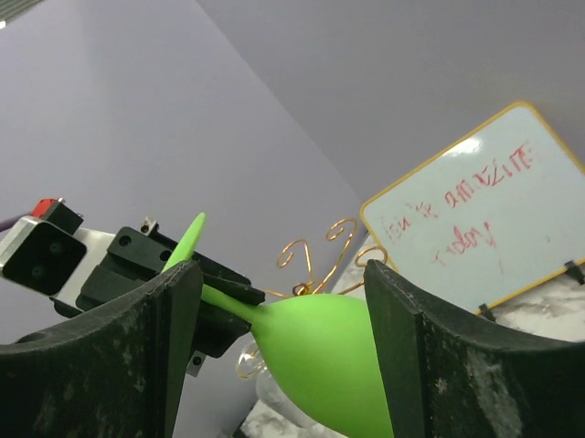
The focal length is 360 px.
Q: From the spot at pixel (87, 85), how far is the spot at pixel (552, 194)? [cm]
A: Approximately 90.6 centimetres.
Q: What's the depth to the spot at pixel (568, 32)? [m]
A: Approximately 0.495 metres.
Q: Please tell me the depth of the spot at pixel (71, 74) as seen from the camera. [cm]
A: Approximately 72.5 centimetres.
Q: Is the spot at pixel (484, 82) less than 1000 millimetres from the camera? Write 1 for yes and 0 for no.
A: 1
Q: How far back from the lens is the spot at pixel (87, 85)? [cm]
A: Approximately 73.9 centimetres.
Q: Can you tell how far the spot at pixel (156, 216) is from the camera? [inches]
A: Approximately 31.6 inches.
